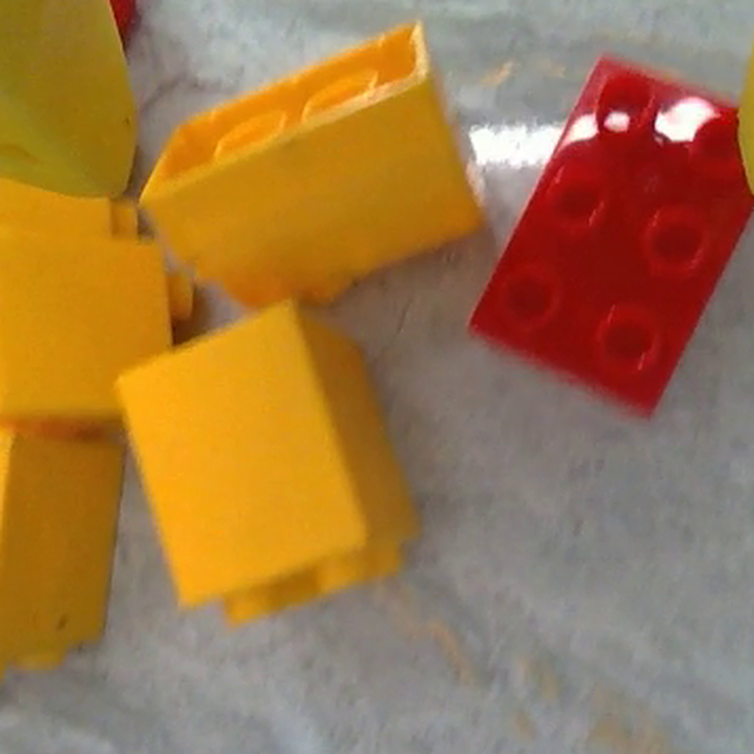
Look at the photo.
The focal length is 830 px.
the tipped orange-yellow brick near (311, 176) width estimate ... 4.7cm
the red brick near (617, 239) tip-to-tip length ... 4.7cm
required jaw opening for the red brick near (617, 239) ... 3.1cm
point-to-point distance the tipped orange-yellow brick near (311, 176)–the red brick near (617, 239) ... 4.7cm
